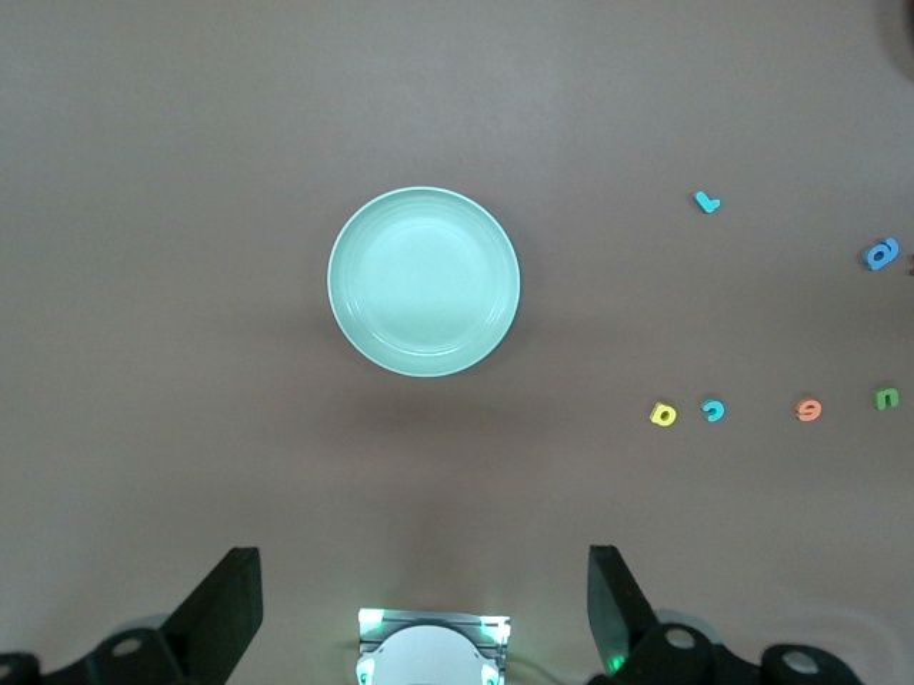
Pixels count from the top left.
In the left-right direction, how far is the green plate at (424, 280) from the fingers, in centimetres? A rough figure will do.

Estimate: 3 centimetres to the left.

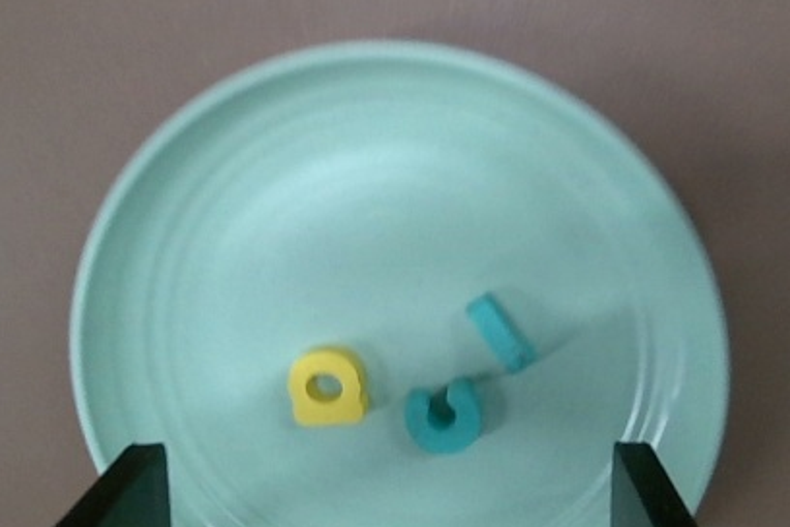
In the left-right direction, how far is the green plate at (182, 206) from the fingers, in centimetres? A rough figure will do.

Estimate: 7 centimetres to the left.

